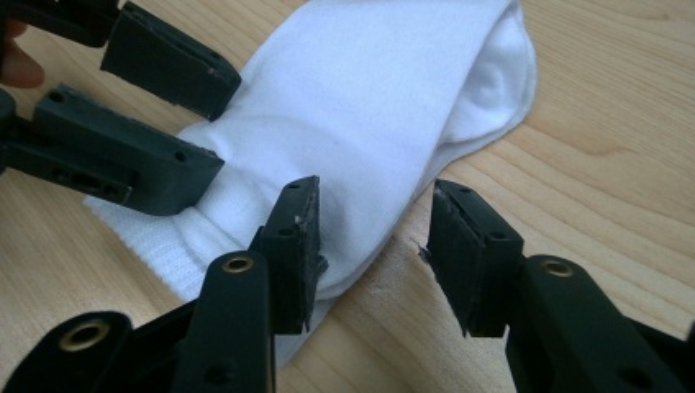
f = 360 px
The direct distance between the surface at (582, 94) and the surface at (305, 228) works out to 14 cm.
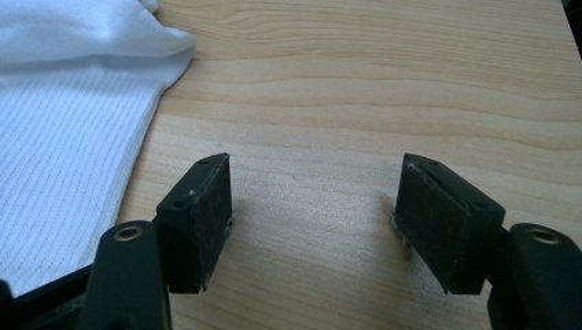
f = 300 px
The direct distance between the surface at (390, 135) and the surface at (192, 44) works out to 10 cm.
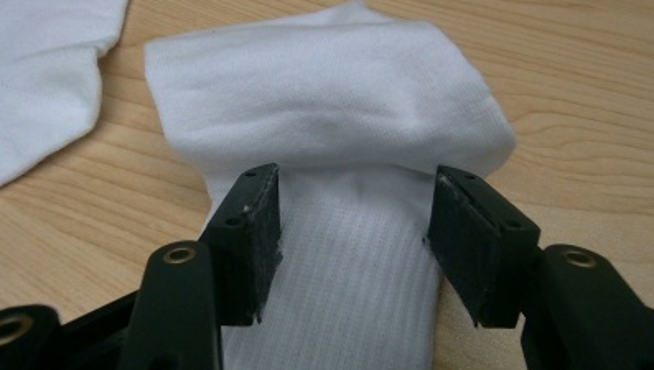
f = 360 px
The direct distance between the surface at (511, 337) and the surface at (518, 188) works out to 5 cm.
